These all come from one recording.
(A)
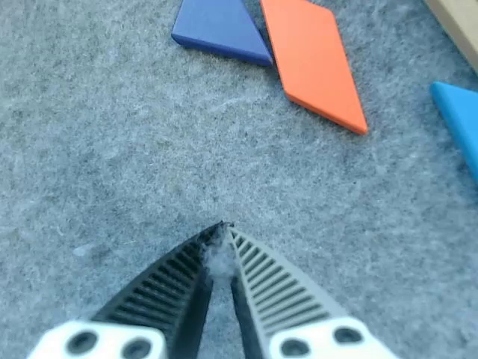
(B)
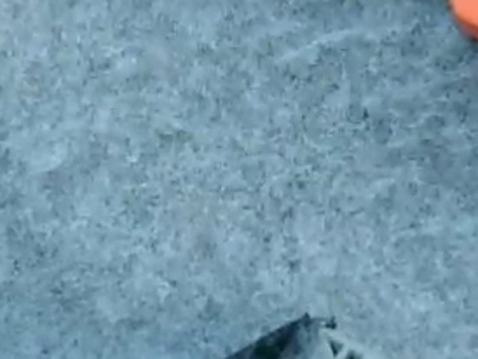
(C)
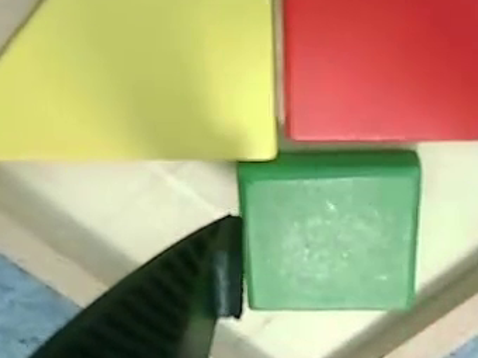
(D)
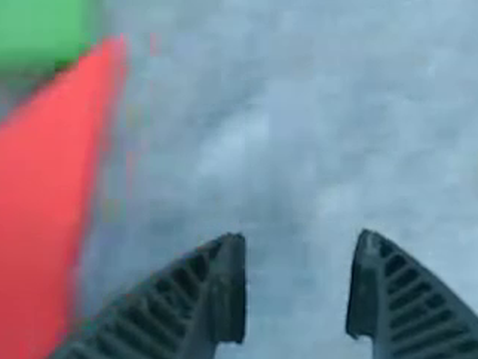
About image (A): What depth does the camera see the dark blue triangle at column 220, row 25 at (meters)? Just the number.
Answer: 0.138
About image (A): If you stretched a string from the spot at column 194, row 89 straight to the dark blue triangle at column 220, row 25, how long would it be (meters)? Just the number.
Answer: 0.028
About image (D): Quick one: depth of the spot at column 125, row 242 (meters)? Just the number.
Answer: 0.146
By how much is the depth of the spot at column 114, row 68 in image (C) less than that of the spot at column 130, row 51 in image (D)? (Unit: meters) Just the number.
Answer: 0.037
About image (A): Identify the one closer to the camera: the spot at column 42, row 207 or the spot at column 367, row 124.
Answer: spot at column 367, row 124
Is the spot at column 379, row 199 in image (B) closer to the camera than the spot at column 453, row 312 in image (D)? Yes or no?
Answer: No.
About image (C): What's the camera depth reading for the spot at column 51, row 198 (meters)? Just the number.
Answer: 0.139
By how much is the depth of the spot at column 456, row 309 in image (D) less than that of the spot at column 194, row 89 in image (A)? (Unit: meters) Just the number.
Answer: 0.049
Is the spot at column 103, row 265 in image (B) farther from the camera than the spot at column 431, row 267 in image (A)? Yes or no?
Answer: Yes.
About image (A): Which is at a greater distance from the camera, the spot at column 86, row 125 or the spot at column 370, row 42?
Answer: spot at column 86, row 125
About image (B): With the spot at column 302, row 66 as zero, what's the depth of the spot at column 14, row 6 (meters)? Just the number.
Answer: 0.028
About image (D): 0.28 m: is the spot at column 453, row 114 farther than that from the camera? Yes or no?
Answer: No.
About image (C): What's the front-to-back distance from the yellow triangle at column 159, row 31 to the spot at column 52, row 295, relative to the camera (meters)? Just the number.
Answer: 0.048
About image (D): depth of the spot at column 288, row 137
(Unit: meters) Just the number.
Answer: 0.145
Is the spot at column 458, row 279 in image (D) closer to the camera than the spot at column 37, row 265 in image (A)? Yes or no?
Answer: Yes.
